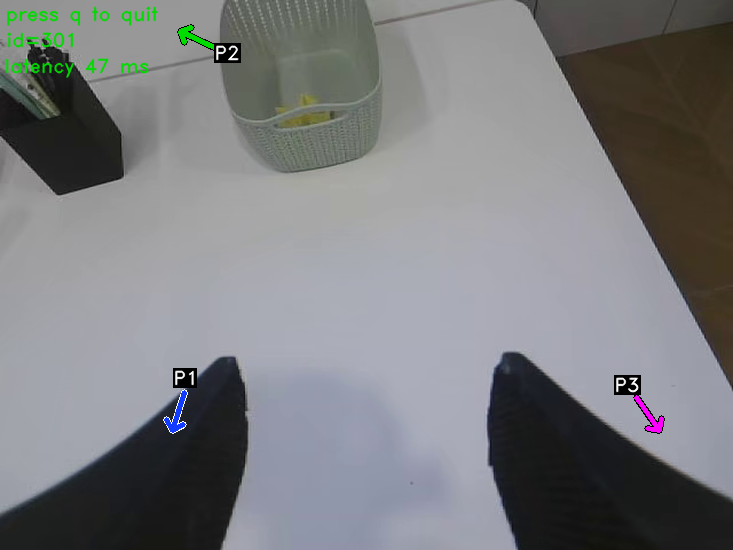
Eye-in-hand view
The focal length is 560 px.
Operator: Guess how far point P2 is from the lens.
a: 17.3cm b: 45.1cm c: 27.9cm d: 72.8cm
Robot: d
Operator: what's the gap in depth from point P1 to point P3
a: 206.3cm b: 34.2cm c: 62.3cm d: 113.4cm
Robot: b
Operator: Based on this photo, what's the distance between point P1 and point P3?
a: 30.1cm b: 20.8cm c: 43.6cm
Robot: c
